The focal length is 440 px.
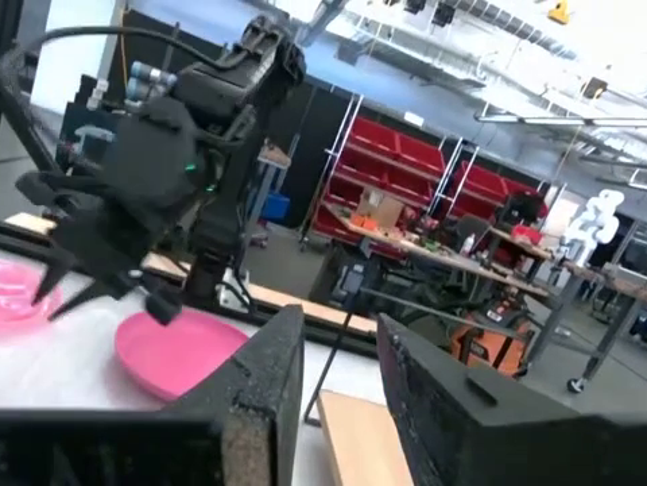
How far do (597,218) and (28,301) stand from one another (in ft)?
11.12

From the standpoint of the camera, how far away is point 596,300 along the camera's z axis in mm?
4624

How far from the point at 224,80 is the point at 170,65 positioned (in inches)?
140.57

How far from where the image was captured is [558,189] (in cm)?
465.9

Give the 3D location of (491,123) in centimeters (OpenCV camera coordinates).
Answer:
(178.5, -127.9, 480.7)

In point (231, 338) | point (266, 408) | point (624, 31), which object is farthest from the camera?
point (624, 31)

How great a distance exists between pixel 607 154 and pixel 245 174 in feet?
17.02

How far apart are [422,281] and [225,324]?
115.57 inches

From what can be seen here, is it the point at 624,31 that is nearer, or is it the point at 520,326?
the point at 520,326

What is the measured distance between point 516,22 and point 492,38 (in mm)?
448

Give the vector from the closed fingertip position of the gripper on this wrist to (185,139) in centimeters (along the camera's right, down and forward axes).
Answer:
(-10.4, -9.5, 20.3)

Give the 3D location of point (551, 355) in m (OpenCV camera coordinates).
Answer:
(1.925, 0.954, 3.814)

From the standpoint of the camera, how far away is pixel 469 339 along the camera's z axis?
9.344 ft

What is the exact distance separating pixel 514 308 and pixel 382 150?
1.60 meters

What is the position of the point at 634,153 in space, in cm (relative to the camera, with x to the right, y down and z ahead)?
(319.9, -92.7, 472.1)

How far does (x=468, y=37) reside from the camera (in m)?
4.22

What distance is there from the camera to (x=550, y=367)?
354.2 cm

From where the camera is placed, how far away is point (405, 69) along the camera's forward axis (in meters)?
4.64

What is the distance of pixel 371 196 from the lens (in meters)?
3.25

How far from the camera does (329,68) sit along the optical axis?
455.8 cm

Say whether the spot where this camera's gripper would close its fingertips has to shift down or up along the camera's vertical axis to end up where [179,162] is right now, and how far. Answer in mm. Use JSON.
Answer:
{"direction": "up", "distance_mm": 77}

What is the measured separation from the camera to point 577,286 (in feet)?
10.56

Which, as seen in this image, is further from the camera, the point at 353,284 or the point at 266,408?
the point at 353,284

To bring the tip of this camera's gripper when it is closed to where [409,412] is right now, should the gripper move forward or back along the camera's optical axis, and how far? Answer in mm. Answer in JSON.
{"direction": "back", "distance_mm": 26}

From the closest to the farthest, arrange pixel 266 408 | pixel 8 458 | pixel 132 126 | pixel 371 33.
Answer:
pixel 8 458, pixel 266 408, pixel 132 126, pixel 371 33

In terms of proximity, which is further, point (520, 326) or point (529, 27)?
point (529, 27)

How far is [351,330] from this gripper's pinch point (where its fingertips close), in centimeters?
67.9
